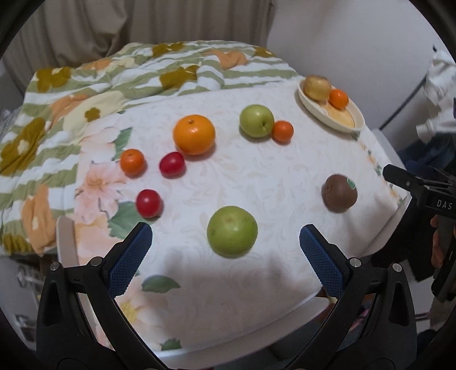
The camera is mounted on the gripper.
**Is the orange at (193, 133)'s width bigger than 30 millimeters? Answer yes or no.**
Yes

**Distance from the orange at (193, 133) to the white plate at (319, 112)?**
The real-world distance between the white plate at (319, 112) and the orange at (193, 133) is approximately 258 millimeters.

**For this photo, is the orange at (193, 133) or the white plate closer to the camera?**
Out of the orange at (193, 133) and the white plate, closest to the camera is the orange.

